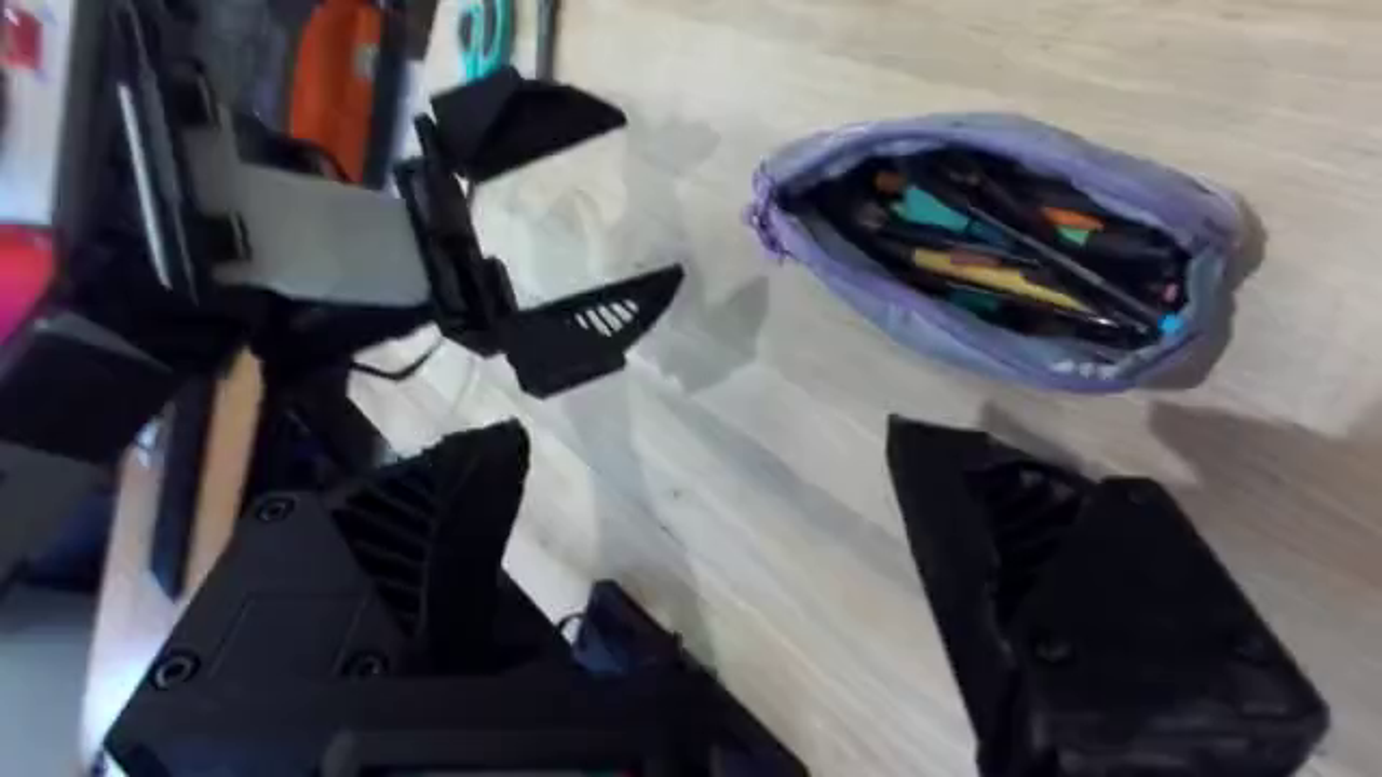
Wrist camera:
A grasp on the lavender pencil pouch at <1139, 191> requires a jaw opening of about 96 millimetres.
